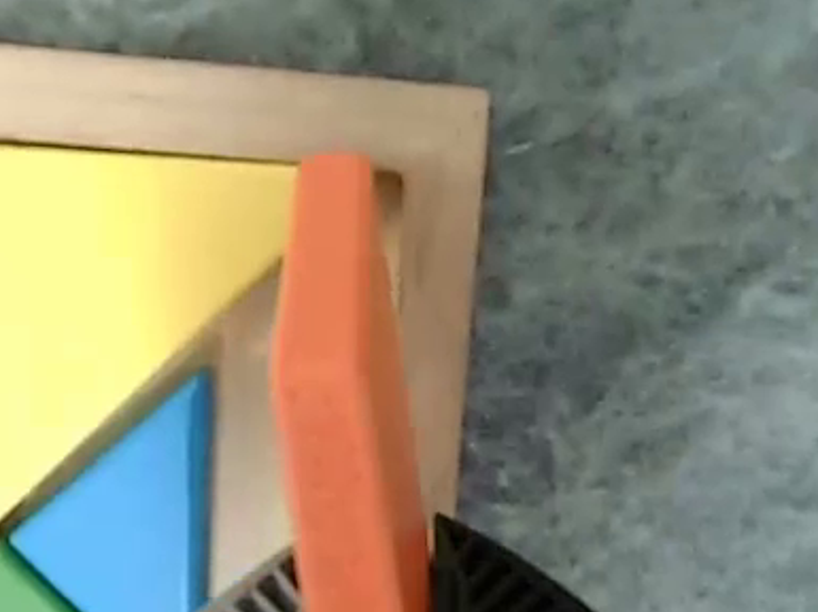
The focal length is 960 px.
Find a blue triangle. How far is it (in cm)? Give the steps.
Position in the image: (120, 538)
Edge pixels: (105, 453), (205, 567)
Apparent size = sqrt((205 - 105)**2 + (567 - 453)**2) = 152 px
True size ~ 2.1 cm
Depth = focal length * true size / apparent size = 960 * 2.1 / 152 = 13.3 cm
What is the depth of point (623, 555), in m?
0.139
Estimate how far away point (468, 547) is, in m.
0.118
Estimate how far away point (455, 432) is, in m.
0.127
